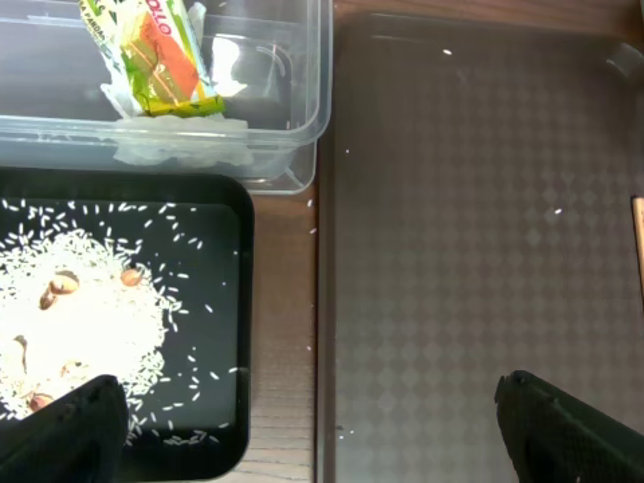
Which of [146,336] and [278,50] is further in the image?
[278,50]

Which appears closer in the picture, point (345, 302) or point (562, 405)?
point (562, 405)

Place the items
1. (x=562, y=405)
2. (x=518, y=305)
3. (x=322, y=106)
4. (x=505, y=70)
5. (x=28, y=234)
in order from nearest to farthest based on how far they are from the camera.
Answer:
1. (x=562, y=405)
2. (x=322, y=106)
3. (x=28, y=234)
4. (x=518, y=305)
5. (x=505, y=70)

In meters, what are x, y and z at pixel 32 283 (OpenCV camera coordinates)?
(-0.196, 0.029, 0.288)

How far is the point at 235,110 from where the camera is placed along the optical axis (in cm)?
33.1

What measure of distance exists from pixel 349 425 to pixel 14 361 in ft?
0.751

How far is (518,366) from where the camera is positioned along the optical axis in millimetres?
332

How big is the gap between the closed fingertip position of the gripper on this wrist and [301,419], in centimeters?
22.7

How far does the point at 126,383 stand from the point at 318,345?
5.21 inches

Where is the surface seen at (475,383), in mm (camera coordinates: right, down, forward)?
(113, 105, 325)

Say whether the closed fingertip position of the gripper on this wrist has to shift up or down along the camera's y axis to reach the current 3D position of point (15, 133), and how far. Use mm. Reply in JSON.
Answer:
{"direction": "up", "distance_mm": 88}

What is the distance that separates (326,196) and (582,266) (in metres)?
0.214

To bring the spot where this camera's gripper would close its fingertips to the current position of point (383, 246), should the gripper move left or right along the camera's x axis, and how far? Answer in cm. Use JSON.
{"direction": "right", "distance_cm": 5.0}

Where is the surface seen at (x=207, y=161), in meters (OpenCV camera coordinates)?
(-0.073, -0.051, 0.276)

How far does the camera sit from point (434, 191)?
0.346m

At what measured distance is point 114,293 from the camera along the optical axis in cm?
29.5

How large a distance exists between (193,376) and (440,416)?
17.8 cm

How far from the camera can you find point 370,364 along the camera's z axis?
0.316 meters

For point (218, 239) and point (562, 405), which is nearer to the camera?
point (562, 405)

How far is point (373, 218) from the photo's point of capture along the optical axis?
0.335 m

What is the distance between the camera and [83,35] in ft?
1.063

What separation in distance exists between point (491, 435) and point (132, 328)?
0.880ft

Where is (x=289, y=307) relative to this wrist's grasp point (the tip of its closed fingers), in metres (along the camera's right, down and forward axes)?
(-0.020, 0.014, 0.220)

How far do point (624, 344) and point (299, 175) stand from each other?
288 millimetres

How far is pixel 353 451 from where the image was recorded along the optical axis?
0.304 meters

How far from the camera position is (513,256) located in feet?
1.138

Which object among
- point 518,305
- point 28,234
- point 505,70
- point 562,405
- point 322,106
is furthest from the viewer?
point 505,70
